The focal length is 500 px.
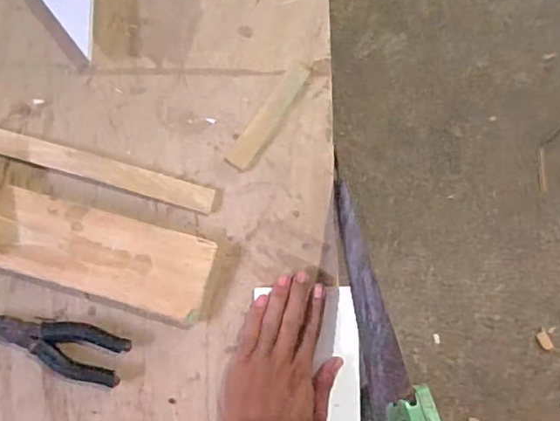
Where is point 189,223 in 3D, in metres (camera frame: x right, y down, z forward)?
(-0.098, 0.014, 0.551)

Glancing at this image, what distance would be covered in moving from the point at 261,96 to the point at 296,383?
310 millimetres

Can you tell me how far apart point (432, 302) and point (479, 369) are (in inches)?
8.21

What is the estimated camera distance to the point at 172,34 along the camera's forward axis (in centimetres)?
56.5

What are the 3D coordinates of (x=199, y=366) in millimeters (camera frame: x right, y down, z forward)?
(-84, 163, 535)

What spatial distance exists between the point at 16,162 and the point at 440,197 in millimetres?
1073

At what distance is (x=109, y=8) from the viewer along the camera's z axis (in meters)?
0.559

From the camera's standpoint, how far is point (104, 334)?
0.529 metres

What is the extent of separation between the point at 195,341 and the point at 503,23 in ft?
4.146

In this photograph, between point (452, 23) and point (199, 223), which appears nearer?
point (199, 223)

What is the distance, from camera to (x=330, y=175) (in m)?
0.569

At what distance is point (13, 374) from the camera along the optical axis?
0.520 metres

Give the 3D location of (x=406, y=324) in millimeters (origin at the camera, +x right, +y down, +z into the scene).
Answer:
(335, 300, 1328)

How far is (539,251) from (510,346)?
0.868 feet

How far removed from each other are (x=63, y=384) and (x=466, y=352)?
107.7cm

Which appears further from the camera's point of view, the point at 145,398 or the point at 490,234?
the point at 490,234

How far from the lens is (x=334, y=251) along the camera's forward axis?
1.844 feet

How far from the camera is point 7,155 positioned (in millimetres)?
534

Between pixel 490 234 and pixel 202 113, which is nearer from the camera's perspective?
pixel 202 113

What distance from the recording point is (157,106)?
0.555 meters

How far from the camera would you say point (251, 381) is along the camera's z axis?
0.508 meters
